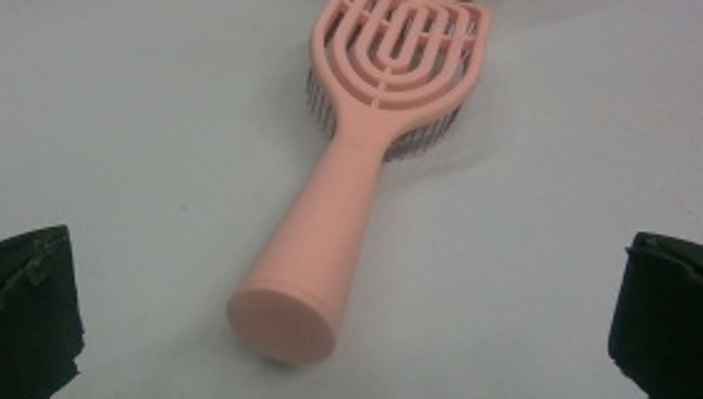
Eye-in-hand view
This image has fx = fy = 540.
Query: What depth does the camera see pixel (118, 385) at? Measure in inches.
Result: 5.9 inches
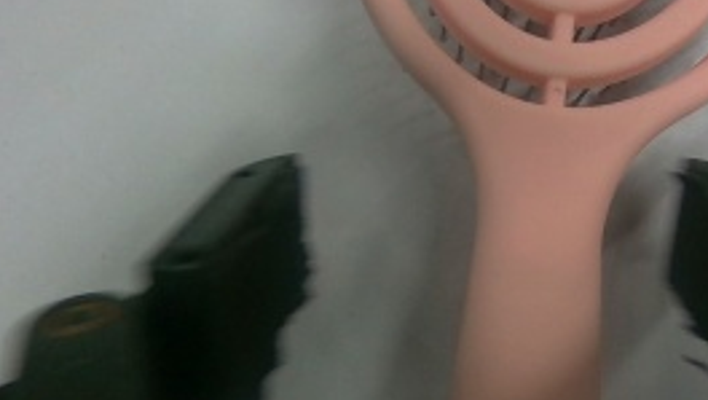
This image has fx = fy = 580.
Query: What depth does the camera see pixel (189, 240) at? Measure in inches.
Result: 3.0 inches
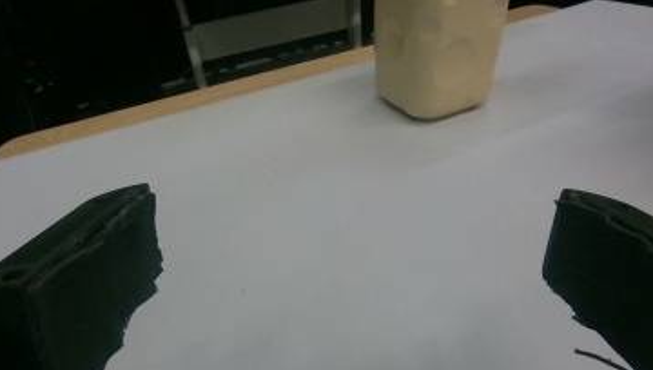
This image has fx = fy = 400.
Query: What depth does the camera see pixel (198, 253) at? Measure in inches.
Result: 9.2 inches
